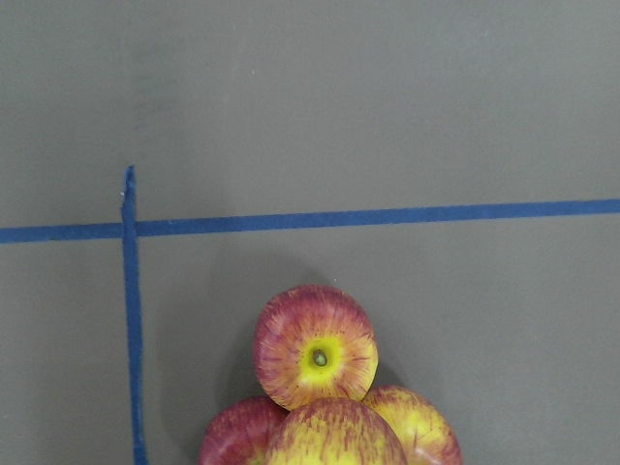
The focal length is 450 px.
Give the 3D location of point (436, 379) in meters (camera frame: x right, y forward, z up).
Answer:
(0.082, 0.295, -0.094)

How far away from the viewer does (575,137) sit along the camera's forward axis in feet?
1.003

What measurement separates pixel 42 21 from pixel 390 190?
0.247 meters

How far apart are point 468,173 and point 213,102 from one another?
173 mm

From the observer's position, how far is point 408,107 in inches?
11.75

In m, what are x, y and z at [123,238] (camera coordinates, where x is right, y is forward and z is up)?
(-0.118, 0.284, -0.002)

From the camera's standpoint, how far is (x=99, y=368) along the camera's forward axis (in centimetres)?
28.2

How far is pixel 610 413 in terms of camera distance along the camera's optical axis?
0.990 feet

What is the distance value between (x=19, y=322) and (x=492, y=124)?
33.0cm

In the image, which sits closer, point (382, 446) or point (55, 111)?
point (382, 446)

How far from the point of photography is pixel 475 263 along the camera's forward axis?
299 millimetres

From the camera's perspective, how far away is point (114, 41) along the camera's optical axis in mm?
287

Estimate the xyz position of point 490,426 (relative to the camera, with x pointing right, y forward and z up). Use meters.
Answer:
(0.119, 0.297, -0.126)

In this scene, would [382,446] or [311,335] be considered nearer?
[382,446]

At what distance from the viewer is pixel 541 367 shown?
300 mm

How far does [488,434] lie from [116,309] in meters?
0.254

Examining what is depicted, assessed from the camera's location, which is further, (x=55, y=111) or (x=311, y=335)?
(x=55, y=111)

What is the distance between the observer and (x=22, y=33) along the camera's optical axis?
28.3 centimetres

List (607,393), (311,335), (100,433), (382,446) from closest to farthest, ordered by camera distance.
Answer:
1. (382,446)
2. (311,335)
3. (100,433)
4. (607,393)

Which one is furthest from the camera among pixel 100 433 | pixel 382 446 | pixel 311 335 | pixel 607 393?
pixel 607 393

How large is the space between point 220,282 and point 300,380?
3.52 inches

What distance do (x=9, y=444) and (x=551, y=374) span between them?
0.351 m

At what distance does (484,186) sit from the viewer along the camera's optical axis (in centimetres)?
30.0
